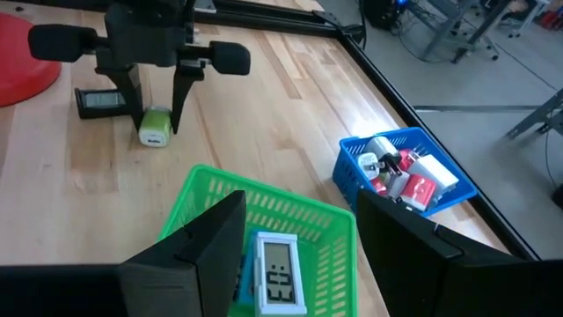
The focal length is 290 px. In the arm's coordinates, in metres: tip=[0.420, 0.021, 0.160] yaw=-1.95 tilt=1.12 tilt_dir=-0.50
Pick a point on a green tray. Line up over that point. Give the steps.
Green tray: at (284, 212)
Spot straight below the gripper: (246, 309)
Offset right in the picture ≈ 0.028 m
Offset up in the picture ≈ 0.084 m
Picture right, in the arm's axes = (cos(yaw), sin(yaw)) = (cos(-1.95), sin(-1.95)) = (-0.370, -0.929)
Picture up, in the arm's axes = (-sin(yaw), cos(yaw)) = (0.929, -0.370)
Move = offset right * picture right + offset up * picture up = 0.028 * (-0.370, -0.929) + 0.084 * (0.929, -0.370) = (0.068, -0.057) m
Goal = tip + move = (0.420, 0.021) + (0.068, -0.057) = (0.488, -0.036) m
Length of the move = sqrt(0.068^2 + (-0.057)^2) = 0.089 m
Already lined up (within 0.02 m)? 0.089 >= 0.02, so no
